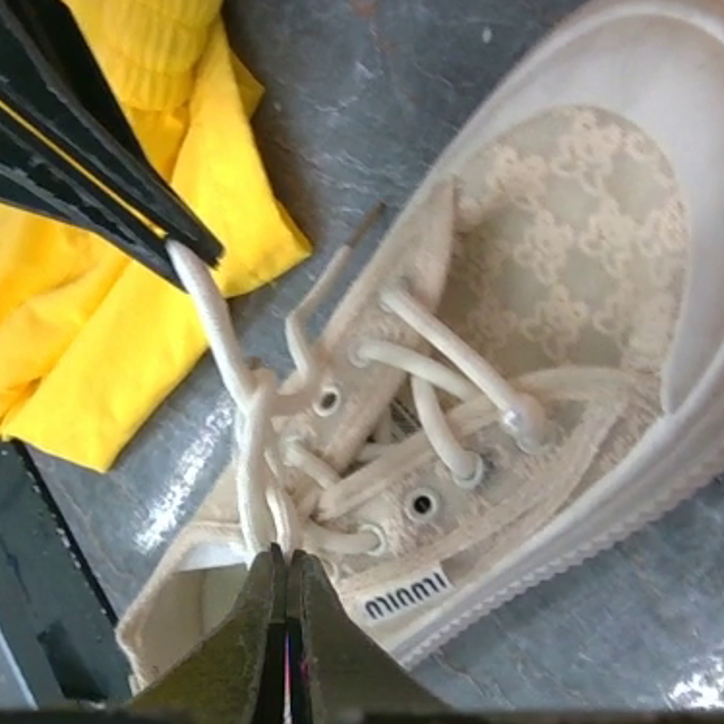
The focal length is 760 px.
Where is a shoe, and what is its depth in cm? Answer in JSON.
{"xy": [624, 270], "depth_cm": 16.3}
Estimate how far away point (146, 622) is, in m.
0.239
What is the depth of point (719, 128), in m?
0.136
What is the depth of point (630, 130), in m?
0.147
